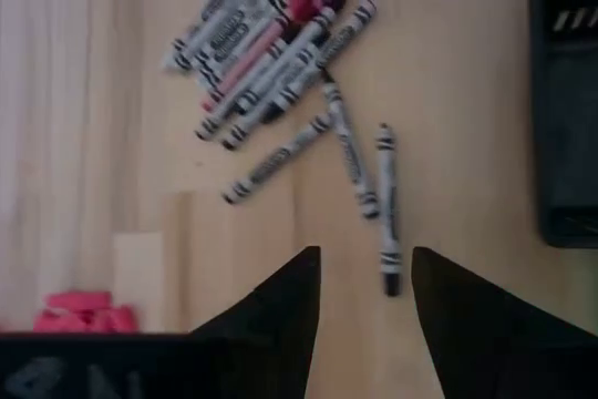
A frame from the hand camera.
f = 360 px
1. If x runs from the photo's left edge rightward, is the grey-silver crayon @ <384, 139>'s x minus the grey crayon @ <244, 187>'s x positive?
yes
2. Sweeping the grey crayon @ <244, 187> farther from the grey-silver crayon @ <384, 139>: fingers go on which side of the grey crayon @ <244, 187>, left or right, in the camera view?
right
